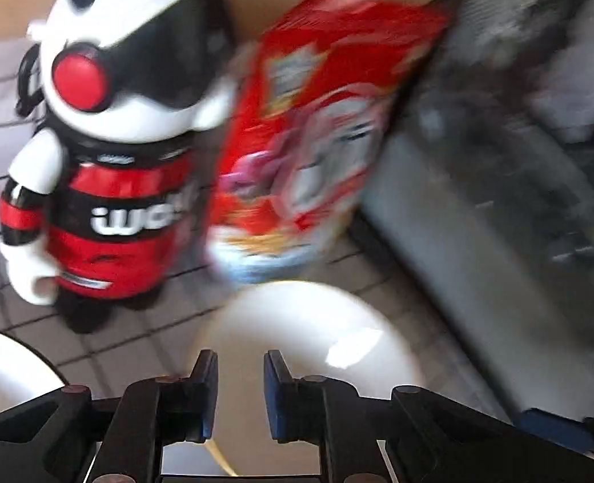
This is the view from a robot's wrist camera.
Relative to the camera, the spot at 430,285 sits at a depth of 15.2 in.
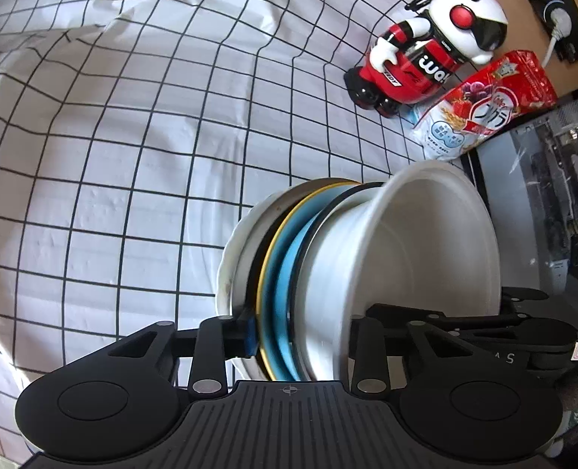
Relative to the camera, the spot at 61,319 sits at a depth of 6.1 in.
